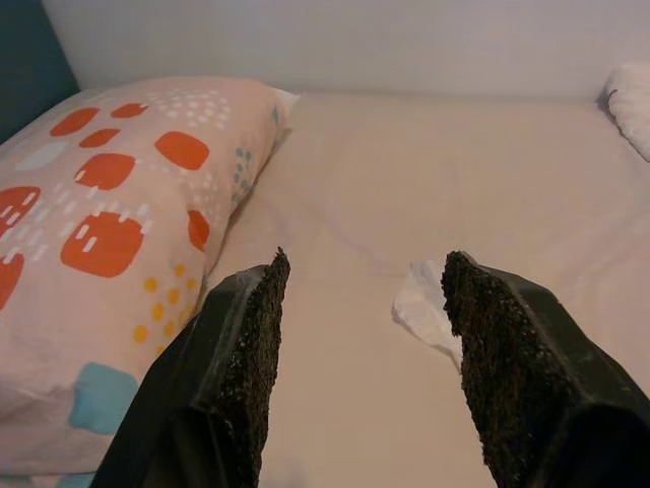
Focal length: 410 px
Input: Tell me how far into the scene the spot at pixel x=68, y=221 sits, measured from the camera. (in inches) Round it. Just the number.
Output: 16
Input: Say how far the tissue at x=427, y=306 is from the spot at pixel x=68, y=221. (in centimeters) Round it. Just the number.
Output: 40
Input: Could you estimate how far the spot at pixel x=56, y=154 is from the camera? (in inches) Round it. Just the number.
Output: 19
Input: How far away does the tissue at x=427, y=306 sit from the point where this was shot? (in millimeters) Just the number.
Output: 499
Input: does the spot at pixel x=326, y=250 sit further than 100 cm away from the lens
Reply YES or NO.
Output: NO
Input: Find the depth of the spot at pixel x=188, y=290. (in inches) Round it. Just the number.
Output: 17
